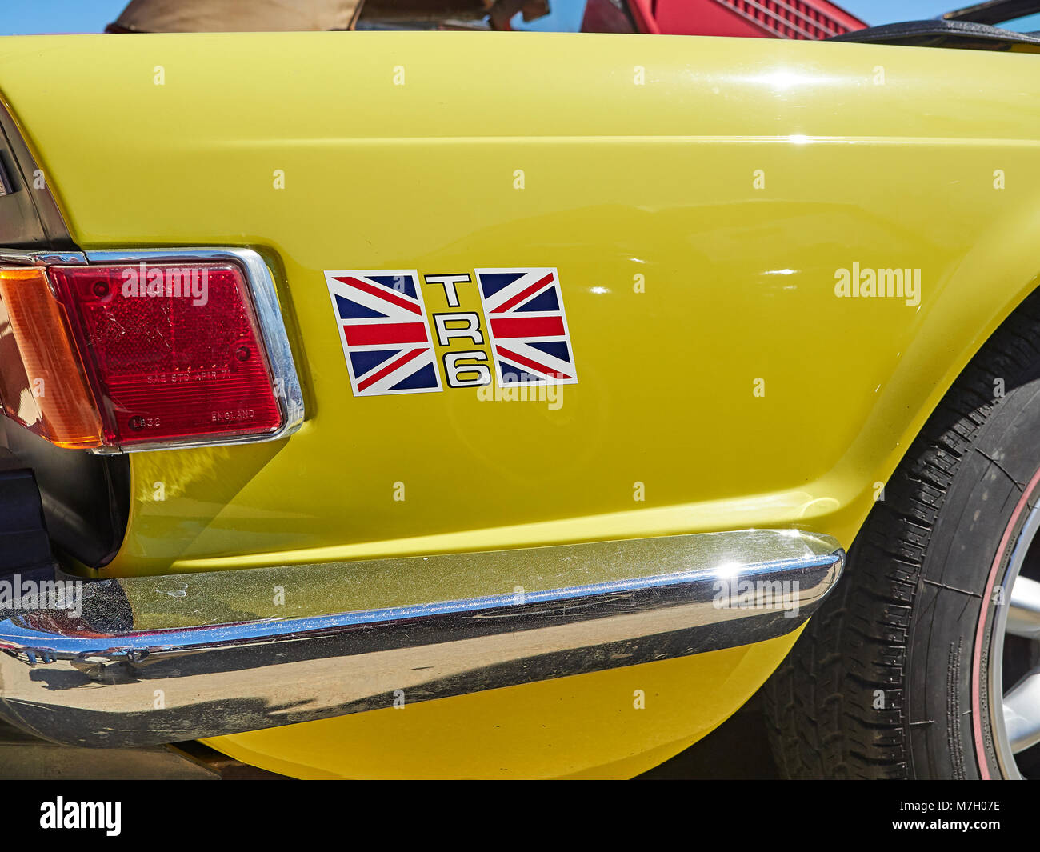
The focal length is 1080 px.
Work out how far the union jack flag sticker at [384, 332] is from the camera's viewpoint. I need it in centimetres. 78.3 cm
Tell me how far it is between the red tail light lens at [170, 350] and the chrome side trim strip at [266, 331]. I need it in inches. 2.7 in
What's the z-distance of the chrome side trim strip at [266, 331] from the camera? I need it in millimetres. 768 mm
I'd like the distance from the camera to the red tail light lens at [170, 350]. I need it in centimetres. 76.1 cm
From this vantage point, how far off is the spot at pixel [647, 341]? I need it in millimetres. 834 mm
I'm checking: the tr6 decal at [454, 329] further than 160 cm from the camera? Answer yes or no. no
